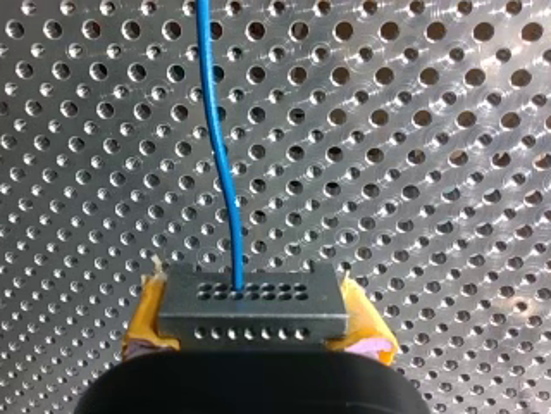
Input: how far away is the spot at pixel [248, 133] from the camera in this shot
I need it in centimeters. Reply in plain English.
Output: The scene depth at the spot at pixel [248, 133] is 26.9 cm.
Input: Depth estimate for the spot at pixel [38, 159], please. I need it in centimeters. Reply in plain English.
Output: Seen from the camera, the spot at pixel [38, 159] lies at a depth of 28.8 cm.
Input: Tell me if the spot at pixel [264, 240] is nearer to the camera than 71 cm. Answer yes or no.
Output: yes
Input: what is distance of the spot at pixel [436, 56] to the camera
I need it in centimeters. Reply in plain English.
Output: The depth of the spot at pixel [436, 56] is 24.2 cm.
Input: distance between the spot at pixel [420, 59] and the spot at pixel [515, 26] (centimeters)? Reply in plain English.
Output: The distance from the spot at pixel [420, 59] to the spot at pixel [515, 26] is 4.0 cm.
